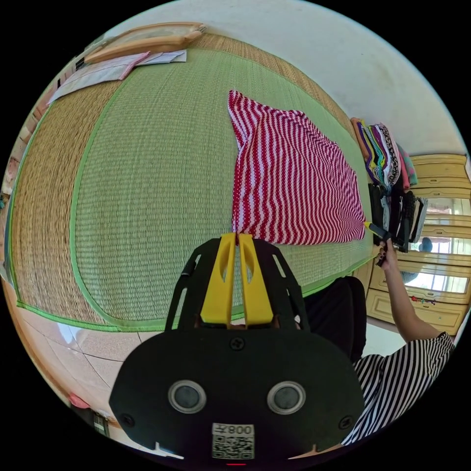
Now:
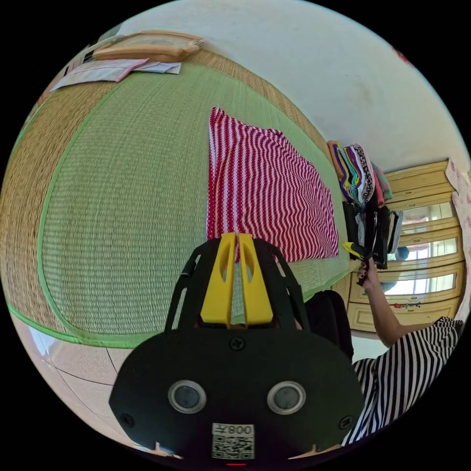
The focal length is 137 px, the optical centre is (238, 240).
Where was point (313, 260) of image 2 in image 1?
[335, 244]
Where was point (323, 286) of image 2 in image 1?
[344, 272]
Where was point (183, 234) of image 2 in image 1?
[212, 226]
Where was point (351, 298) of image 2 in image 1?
[372, 284]
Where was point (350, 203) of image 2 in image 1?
[375, 185]
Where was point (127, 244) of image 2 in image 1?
[161, 239]
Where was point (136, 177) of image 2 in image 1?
[162, 174]
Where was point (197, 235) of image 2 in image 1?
[226, 226]
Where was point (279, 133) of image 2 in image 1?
[301, 114]
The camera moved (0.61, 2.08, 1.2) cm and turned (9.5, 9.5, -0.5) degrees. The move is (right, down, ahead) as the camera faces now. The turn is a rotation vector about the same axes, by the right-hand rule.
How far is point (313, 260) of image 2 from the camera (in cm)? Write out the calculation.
In image 1: (335, 244)
Lens distortion: too large to triangulate
Depth ≈ 39.7 cm
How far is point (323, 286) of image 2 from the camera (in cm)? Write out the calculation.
In image 1: (344, 272)
Lens distortion: too large to triangulate
Depth ≈ 43.6 cm
